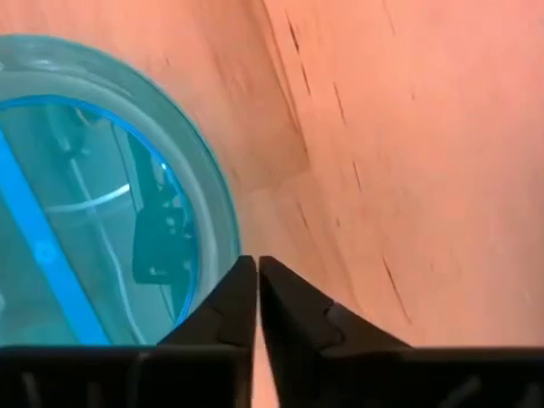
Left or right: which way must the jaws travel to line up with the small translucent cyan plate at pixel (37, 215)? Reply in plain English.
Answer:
I'm going with left.
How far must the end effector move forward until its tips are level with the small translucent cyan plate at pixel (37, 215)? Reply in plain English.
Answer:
3.7 cm along the approach axis.
